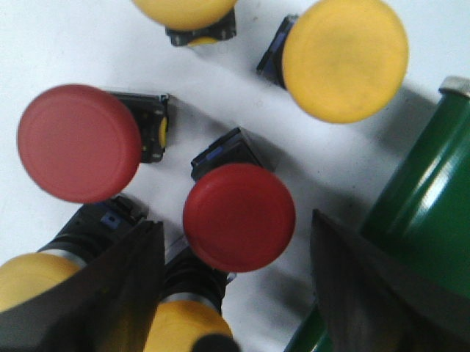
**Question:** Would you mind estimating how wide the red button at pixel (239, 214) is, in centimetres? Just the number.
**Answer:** 3.8

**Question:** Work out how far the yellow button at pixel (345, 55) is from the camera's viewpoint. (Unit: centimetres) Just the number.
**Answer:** 10.9

